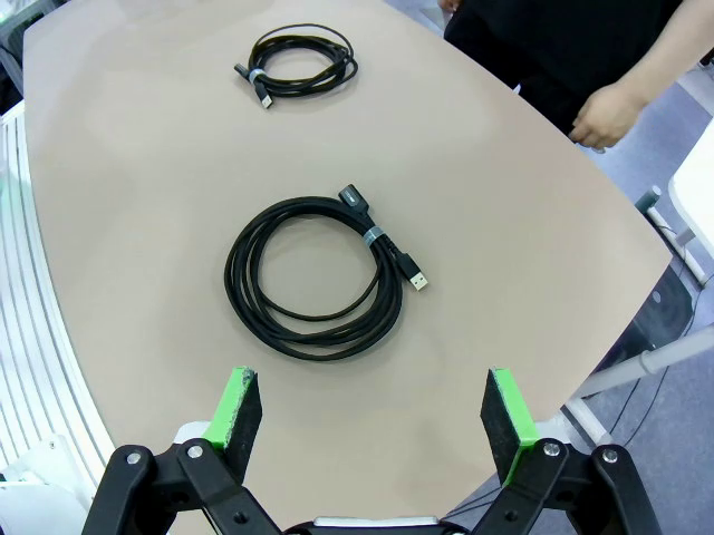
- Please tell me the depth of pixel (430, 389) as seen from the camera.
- 32.3 centimetres
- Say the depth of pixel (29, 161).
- 41.1 centimetres
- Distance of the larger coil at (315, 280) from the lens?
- 35.8 centimetres
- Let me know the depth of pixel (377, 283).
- 35.5 centimetres
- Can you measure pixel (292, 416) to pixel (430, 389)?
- 11.5 centimetres
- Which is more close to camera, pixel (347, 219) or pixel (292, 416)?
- Pixel (292, 416)
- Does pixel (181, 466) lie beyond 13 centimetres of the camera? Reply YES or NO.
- NO
